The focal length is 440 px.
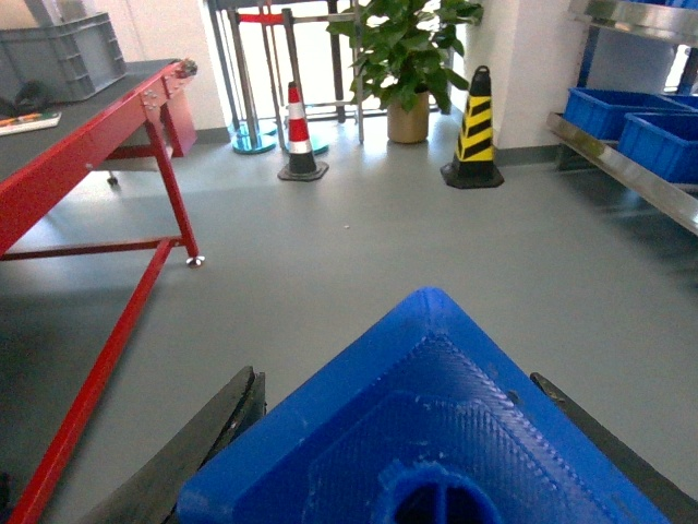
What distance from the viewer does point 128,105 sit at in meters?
1.499

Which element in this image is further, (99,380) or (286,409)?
(99,380)

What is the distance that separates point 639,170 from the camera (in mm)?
1846

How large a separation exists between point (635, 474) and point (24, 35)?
1.798 metres

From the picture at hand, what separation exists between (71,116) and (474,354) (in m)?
1.624

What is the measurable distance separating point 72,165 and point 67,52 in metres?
0.526

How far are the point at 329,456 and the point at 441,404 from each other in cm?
1.8

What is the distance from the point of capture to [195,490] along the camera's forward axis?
6.7cm

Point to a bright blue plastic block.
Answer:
(436,436)

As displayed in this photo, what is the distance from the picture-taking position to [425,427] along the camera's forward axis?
6.1 centimetres

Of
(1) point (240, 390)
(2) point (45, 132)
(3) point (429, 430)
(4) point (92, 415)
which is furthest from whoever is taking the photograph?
(4) point (92, 415)

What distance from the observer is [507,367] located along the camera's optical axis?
66 millimetres

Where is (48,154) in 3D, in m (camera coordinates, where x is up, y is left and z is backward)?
(0.295, 0.759, -1.081)

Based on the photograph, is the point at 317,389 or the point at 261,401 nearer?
the point at 317,389

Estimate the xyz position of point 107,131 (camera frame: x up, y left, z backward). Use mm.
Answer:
(438, 766, -1348)

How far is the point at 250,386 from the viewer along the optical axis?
3.45 inches

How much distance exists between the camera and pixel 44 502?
3.563 feet

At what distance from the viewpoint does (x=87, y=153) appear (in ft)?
4.045
